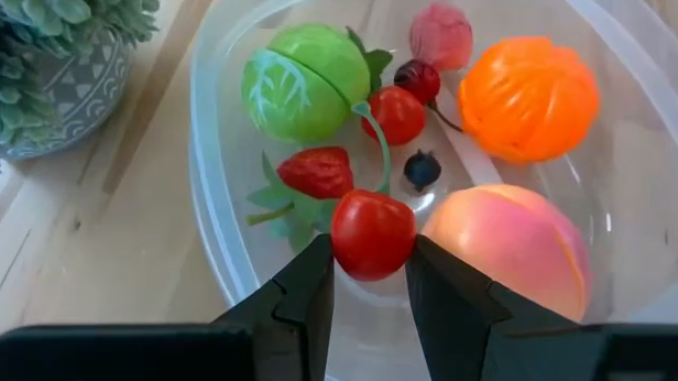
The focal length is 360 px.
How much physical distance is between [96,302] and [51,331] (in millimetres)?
141

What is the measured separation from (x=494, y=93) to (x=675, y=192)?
0.103 metres

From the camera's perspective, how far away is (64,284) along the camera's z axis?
15.3cm

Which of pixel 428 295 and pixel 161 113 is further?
pixel 161 113

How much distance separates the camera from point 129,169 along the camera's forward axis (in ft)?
0.558

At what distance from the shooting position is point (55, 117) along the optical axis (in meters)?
0.116

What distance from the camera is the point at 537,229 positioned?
115 mm

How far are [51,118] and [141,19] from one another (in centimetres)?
4.3

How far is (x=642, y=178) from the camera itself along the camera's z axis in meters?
0.162

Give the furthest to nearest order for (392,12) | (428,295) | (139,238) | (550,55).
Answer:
(392,12)
(139,238)
(550,55)
(428,295)

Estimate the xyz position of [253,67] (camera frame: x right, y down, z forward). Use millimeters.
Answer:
(-34, -49, 144)

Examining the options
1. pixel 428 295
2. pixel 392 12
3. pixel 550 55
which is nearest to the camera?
pixel 428 295

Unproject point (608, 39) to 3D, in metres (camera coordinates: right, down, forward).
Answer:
(0.146, -0.082, 0.189)

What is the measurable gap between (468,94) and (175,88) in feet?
0.472

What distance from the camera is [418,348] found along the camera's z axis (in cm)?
14.2

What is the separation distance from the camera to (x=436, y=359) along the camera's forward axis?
0.082m

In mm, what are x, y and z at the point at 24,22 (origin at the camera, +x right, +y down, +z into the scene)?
(-73, -39, 84)

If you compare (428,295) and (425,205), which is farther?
(425,205)

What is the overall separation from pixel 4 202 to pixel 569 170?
0.263 meters

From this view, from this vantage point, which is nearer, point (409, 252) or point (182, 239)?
point (409, 252)

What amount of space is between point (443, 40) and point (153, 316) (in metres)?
0.174

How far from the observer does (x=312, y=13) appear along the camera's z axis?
8.00 inches

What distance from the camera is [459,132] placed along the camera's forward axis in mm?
166
